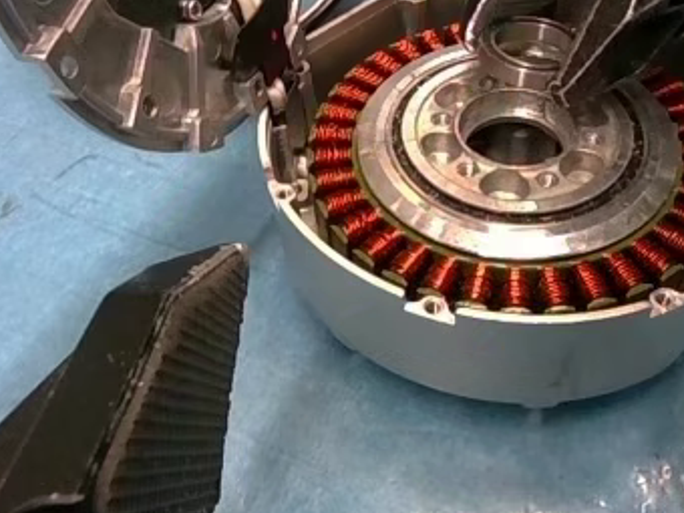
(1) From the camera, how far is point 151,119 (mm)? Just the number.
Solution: 116
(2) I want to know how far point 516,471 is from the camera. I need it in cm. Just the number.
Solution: 13.3
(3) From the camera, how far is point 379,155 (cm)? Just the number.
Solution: 14.4
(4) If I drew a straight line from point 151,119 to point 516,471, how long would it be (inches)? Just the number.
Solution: 3.2
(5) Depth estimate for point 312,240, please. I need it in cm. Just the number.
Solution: 12.6
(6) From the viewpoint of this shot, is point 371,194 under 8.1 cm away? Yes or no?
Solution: No
